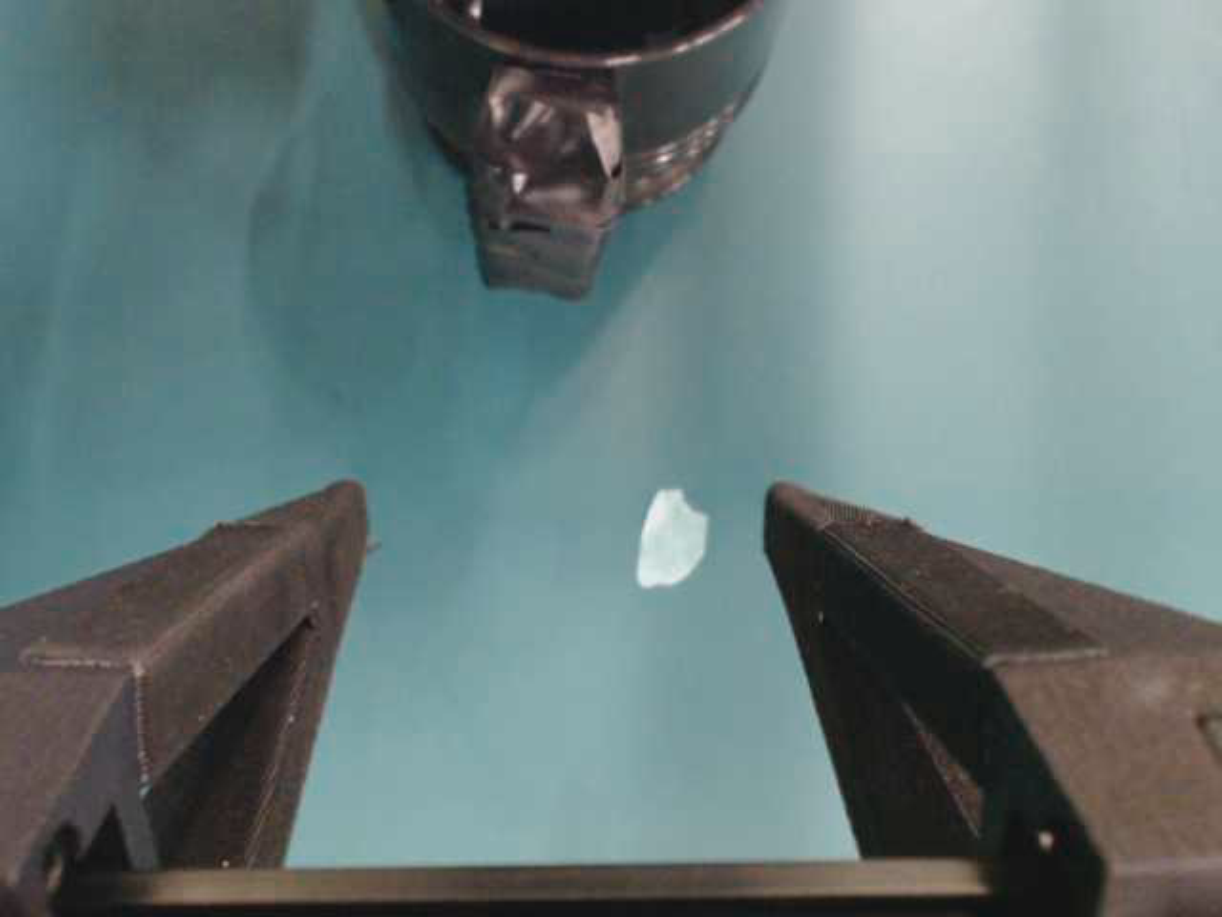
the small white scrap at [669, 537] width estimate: 1.3 cm
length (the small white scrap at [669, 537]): 1.9 cm
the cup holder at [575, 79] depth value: 17.0 cm
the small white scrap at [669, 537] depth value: 22.9 cm
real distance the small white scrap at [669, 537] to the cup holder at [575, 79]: 9.2 cm
